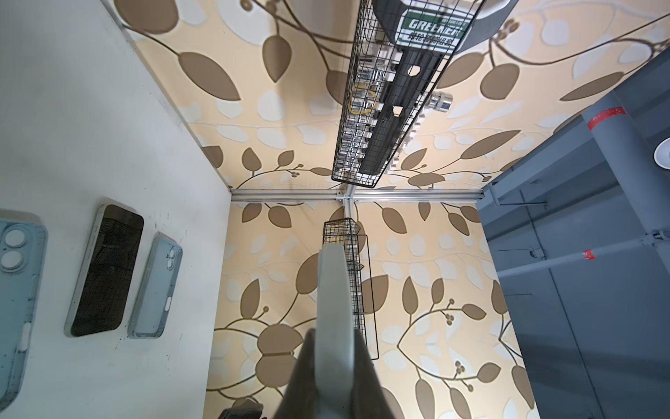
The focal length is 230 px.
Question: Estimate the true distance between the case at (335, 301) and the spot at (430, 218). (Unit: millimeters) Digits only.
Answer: 902

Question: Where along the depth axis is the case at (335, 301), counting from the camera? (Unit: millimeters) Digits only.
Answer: 73

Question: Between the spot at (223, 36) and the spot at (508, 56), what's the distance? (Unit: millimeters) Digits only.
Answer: 513

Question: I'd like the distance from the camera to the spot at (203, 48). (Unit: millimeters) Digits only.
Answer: 396

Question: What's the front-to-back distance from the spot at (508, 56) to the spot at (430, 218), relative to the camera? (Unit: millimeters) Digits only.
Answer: 458

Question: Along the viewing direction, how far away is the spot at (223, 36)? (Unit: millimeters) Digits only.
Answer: 382

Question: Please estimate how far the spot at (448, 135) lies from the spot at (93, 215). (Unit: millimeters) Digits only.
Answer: 719

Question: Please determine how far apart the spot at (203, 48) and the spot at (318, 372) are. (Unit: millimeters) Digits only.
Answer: 498

